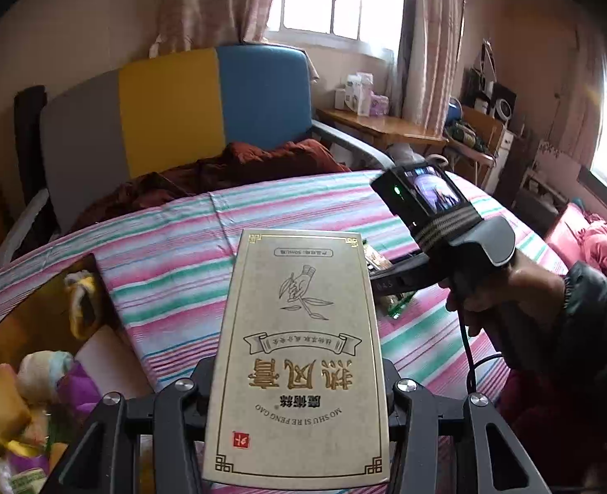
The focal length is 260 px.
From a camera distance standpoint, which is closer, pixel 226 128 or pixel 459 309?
pixel 459 309

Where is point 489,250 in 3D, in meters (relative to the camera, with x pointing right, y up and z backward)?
(0.122, 0.000, -0.135)

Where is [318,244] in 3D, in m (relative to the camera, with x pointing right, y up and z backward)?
(0.007, 0.001, -0.114)

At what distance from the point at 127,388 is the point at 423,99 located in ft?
5.812

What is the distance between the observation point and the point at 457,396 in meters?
0.188

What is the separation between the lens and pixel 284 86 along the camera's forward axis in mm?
885

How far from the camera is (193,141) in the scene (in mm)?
818

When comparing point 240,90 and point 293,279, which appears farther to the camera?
point 240,90

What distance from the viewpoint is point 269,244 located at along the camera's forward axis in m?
0.113

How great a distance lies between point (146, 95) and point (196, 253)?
776mm

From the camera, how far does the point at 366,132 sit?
0.993 m

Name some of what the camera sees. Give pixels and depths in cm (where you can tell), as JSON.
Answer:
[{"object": "open storage box", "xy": [42, 351]}, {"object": "cream box", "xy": [299, 364], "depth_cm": 7.6}]

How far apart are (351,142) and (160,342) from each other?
84.6 cm

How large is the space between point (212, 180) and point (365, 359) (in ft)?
2.410

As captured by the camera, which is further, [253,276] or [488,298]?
[488,298]

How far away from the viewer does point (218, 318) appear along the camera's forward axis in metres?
0.247

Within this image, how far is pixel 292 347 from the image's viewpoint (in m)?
0.080

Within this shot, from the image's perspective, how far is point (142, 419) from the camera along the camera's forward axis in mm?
56
